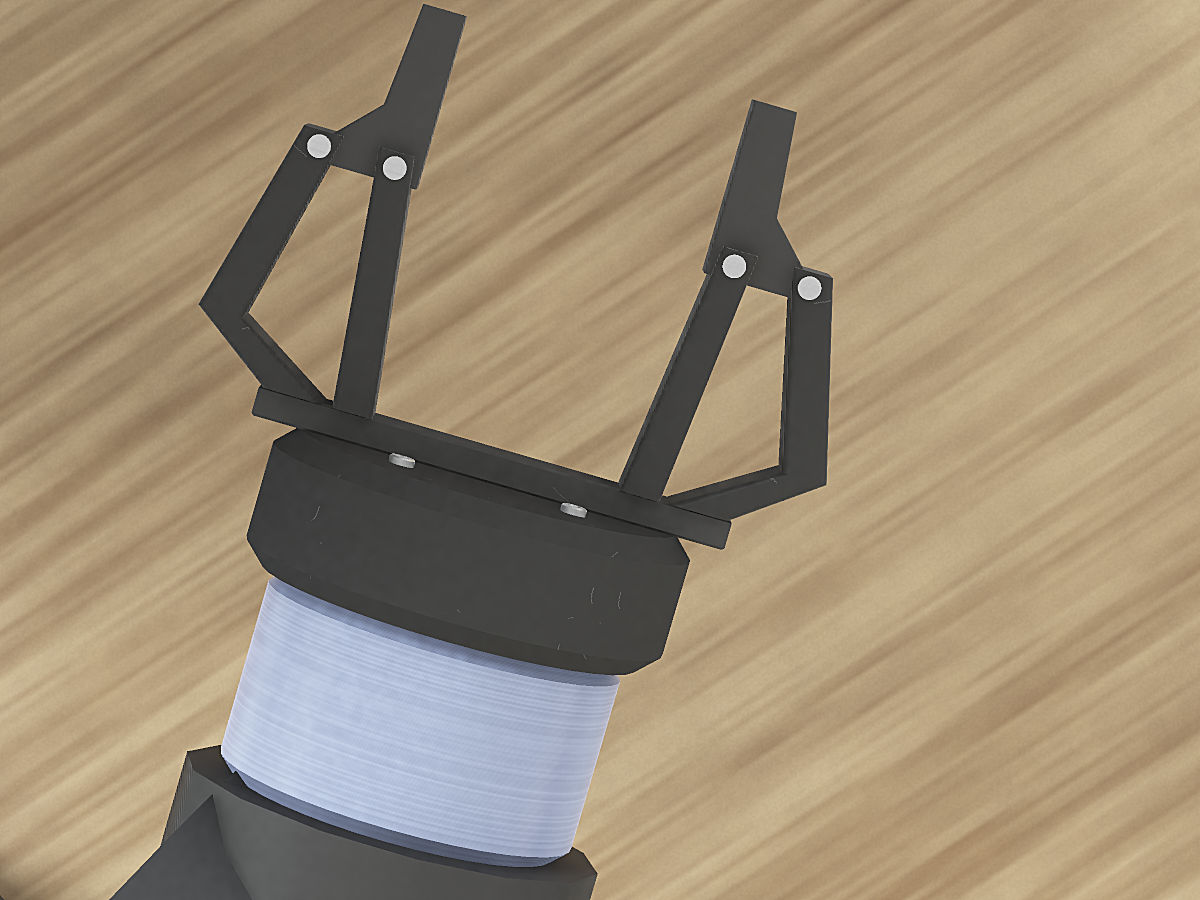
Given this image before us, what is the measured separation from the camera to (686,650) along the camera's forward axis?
3.899 feet

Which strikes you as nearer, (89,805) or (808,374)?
(808,374)

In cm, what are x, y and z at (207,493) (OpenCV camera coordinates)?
(-10.2, 1.1, 119.1)

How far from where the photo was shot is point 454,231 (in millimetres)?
1191

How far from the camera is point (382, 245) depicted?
878mm

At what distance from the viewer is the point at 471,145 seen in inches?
46.91

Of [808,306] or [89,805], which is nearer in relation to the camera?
[808,306]

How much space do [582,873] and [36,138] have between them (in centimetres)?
37.1

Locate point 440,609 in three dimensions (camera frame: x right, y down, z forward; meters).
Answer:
(-0.030, 0.030, 0.852)

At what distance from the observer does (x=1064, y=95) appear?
119.0 cm

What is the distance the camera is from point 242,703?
884 mm

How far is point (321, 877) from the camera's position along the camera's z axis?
0.858m

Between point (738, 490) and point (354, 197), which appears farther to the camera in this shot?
point (354, 197)

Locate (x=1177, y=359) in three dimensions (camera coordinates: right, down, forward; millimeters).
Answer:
(149, -23, 1188)

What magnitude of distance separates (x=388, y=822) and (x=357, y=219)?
1.164ft

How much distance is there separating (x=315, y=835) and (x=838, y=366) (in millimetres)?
363

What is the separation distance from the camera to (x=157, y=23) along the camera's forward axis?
3.914ft

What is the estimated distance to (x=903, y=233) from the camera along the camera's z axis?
46.84 inches

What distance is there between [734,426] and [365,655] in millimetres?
340

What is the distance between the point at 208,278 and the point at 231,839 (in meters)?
0.347

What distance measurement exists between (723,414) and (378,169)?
0.325m
